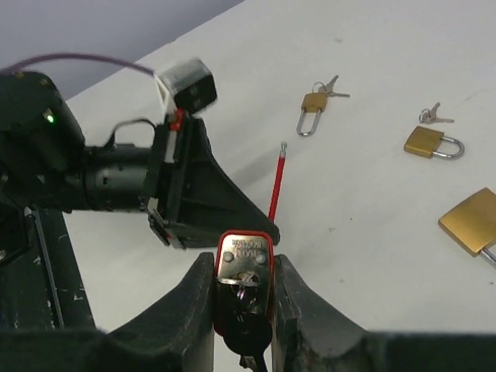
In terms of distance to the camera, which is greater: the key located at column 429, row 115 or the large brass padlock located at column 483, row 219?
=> key
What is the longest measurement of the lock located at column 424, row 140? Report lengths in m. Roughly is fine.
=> 0.06
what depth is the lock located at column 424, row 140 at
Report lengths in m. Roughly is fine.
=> 0.44
